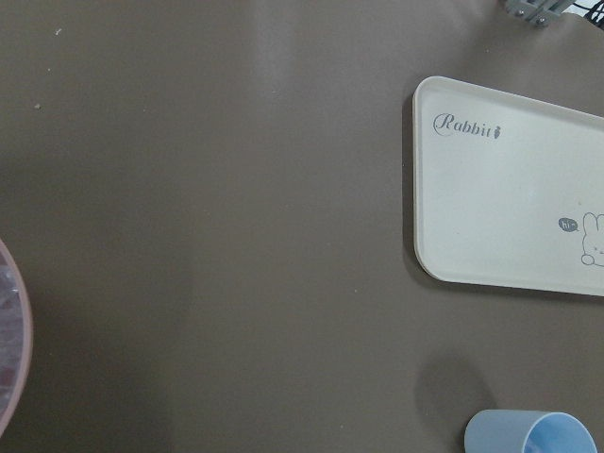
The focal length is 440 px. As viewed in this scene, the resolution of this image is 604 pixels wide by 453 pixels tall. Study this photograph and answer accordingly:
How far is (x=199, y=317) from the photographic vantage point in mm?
356

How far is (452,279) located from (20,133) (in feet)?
1.300

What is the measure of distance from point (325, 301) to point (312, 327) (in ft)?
0.084

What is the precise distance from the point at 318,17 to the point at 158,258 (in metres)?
0.294

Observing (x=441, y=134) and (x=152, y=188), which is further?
(x=441, y=134)

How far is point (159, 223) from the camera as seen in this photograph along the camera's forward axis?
362mm

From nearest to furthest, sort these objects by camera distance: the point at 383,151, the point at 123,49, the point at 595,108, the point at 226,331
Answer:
1. the point at 226,331
2. the point at 123,49
3. the point at 383,151
4. the point at 595,108

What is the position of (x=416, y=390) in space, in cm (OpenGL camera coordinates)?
(10.4, -14.6, -39.9)

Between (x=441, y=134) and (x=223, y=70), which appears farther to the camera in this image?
(x=441, y=134)

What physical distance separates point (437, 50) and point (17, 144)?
16.76 inches

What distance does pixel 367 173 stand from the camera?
0.432m

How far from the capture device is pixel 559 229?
0.489 m

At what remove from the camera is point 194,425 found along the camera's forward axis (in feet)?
1.108

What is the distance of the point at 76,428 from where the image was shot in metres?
0.314

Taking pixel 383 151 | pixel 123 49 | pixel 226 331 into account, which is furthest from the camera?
pixel 383 151

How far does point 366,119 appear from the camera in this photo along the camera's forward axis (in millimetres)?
445

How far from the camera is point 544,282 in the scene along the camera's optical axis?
0.466 metres

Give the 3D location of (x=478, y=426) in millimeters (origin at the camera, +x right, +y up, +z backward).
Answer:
(156, -175, -388)

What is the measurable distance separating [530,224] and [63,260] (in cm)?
45.6

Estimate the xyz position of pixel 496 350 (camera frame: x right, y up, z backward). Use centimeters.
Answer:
(19.2, -12.0, -43.3)

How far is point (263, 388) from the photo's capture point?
35.9 centimetres

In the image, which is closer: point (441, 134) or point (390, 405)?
point (390, 405)

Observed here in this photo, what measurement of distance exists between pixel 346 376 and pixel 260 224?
15.2 cm
